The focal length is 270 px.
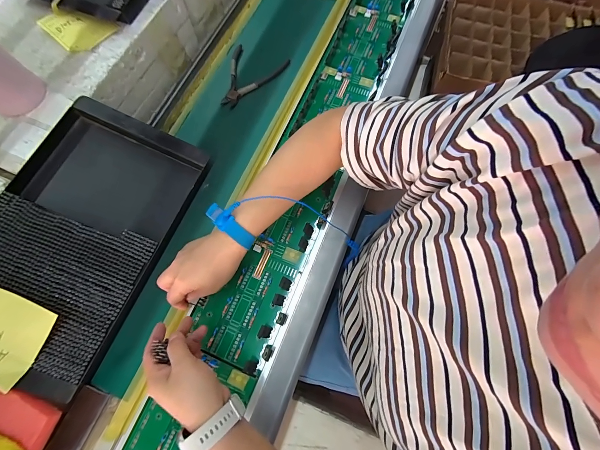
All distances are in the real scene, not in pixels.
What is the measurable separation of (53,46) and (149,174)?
293mm

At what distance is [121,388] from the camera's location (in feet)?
1.171

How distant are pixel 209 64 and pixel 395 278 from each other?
0.522 m

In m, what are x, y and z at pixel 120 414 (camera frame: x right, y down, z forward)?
(-0.226, 0.238, 0.343)

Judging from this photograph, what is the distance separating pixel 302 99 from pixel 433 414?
1.605 feet

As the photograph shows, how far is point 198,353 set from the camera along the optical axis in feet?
1.115

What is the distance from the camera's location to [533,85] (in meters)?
0.204

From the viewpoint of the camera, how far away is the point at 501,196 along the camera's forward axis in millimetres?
207

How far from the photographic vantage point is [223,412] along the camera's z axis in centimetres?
27.1

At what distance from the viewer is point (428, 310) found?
23.7 centimetres

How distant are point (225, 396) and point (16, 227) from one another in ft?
1.178

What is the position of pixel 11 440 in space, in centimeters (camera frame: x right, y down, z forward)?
(-32.9, 24.5, 31.0)

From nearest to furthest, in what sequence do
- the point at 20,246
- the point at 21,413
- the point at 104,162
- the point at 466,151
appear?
the point at 466,151, the point at 21,413, the point at 20,246, the point at 104,162

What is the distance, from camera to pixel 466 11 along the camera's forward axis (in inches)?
21.97

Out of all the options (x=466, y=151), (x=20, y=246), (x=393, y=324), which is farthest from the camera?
(x=20, y=246)

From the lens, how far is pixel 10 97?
0.415 metres

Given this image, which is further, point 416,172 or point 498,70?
point 498,70

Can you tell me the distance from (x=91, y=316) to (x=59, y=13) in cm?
52.2

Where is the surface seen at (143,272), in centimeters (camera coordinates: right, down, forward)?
(-22.2, 6.8, 38.6)

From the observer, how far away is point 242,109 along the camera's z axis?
50.8 cm

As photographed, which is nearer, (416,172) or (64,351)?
(416,172)

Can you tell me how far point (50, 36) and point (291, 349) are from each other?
2.155ft

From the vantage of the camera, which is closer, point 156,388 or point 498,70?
point 156,388
